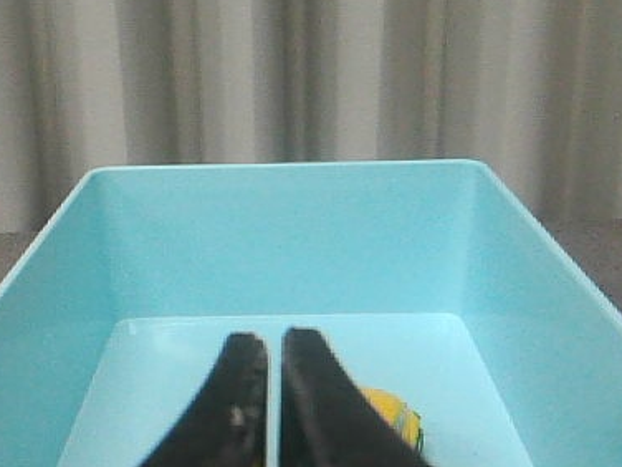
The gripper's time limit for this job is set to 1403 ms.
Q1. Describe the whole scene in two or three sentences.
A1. A light blue, open-topped bin fills most of the view, with a small yellow object with dark markings inside it, partly hidden by the dark, blurry gripper fingers. Behind the bin hangs a pale grey, pleated surface that looks like a curtain.

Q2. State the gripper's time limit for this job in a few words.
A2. 1403 ms.

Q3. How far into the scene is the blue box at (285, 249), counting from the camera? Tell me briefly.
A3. 512mm.

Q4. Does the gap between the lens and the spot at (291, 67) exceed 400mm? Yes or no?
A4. Yes.

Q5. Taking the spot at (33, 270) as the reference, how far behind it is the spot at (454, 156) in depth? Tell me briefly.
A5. About 349mm.

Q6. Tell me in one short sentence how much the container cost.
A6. I can't tell its price from the photo.

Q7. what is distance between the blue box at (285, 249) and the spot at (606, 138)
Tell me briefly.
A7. 340mm or so.

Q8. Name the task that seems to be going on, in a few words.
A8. Possibly picking from or placing into a bin.

